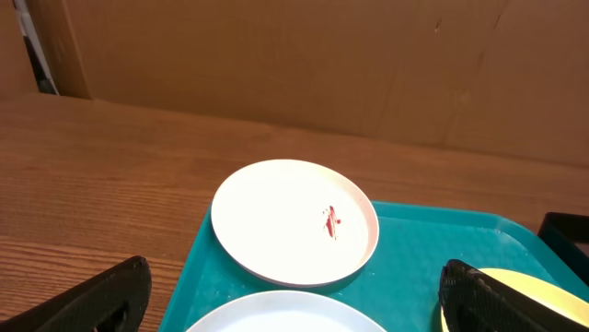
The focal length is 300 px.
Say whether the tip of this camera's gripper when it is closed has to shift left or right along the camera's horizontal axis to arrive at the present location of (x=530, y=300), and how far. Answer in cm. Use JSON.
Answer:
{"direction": "right", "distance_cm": 5.4}

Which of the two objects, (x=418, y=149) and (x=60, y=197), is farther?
(x=418, y=149)

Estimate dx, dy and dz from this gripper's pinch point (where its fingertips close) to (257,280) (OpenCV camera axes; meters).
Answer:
(-0.036, 0.074, 0.186)

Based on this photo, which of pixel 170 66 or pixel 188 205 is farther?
pixel 170 66

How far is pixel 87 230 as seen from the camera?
31.2cm

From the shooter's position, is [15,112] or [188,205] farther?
[15,112]

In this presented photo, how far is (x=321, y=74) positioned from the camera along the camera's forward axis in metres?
0.563

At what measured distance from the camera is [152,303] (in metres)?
0.253

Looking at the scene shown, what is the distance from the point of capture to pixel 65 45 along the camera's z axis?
58.1 centimetres

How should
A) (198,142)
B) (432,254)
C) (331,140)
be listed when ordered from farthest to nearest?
1. (331,140)
2. (198,142)
3. (432,254)

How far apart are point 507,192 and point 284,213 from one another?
1.288 feet

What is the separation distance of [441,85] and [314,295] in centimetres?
47.6

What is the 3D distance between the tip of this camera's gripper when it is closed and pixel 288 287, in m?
0.196

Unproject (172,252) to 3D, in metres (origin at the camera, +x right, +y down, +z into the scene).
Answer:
(-0.126, 0.086, 0.301)

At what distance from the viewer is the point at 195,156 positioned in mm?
464

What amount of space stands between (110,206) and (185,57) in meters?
0.346

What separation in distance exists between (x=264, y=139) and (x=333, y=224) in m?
0.251

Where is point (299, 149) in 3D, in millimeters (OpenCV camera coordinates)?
(5, -30, 526)

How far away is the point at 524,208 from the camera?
45.6 centimetres

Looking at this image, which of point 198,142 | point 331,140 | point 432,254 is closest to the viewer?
point 432,254

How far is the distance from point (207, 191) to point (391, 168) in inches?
12.01

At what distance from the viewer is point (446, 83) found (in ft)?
1.820

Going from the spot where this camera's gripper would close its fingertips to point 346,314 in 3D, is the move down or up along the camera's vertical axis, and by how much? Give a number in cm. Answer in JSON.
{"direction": "down", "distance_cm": 8.8}

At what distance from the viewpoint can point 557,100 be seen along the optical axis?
0.562m

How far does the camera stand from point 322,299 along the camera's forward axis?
25.1 centimetres

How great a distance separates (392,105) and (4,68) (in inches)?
29.27

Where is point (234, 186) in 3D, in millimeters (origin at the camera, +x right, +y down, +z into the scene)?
(-73, 23, 350)
